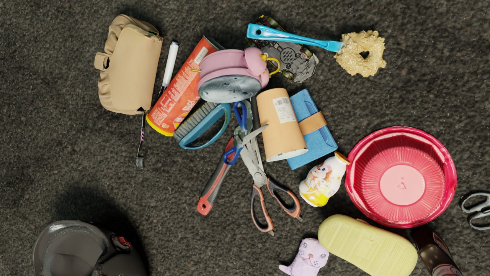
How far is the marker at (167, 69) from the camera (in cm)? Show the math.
Edge pixels: (172, 40), (160, 96)
Real size across the line of sight ≈ 12.5 cm
Size in the image = √((172 − 160)² + (96 − 40)²) = 57 px
Focal length ≈ 350 px
Depth = focal length × real size / size in the image = 350 × 12.5 / 57 = 76.8 cm
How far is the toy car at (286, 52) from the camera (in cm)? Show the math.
Edge pixels: (254, 22), (314, 73)
Real size across the line of sight ≈ 15.1 cm
Size in the image = √((314 − 254)² + (73 − 22)²) = 79 px
Depth = focal length × real size / size in the image = 350 × 15.1 / 79 = 66.9 cm
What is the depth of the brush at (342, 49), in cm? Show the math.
Edge pixels: (246, 36), (384, 44)
Real size across the line of sight ≈ 24.7 cm
Size in the image = √((384 − 246)² + (44 − 36)²) = 138 px
Depth = focal length × real size / size in the image = 350 × 24.7 / 138 = 62.6 cm
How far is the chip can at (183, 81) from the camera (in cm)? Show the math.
Edge pixels: (218, 43), (156, 130)
Real size across the line of sight ≈ 22.2 cm
Size in the image = √((218 − 156)² + (130 − 43)²) = 107 px
Depth = focal length × real size / size in the image = 350 × 22.2 / 107 = 72.6 cm
